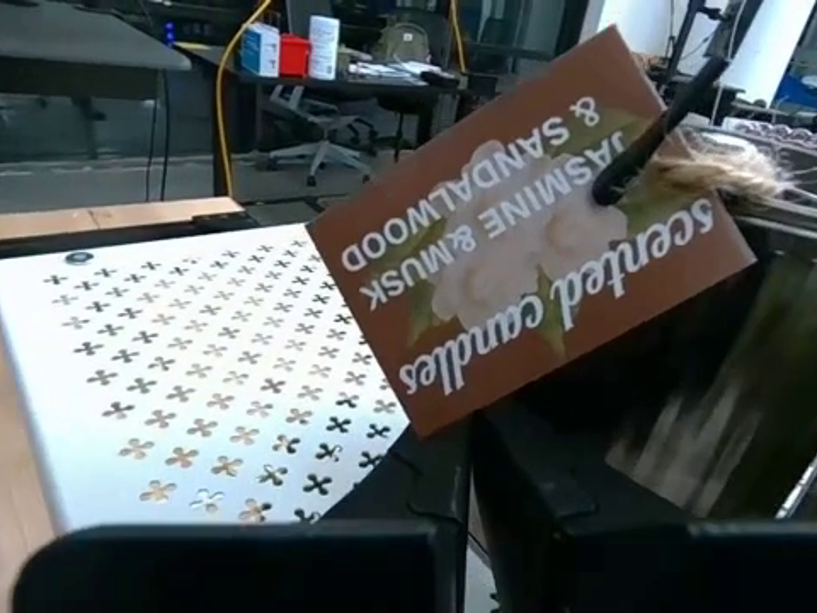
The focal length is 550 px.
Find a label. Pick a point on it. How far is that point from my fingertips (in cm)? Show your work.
Where the fingertips would meet: pixel (477, 401), depth ≈ 10.9 cm
Label: pixel (494, 273), depth ≈ 8.8 cm
Ahead = object depth − fingertip depth = 8.8 − 10.9 = -2.1 cm
Right of the fingertips ≈ 0.1 cm
Down from the fingertips ≈ -2.4 cm
Distance = √(ahead² + right² + down²) = √((-2.1)² + 0.1² + (-2.4)²) = 3.2 cm
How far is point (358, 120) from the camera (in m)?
3.637
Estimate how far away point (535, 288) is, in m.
0.086
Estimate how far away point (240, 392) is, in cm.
16.4
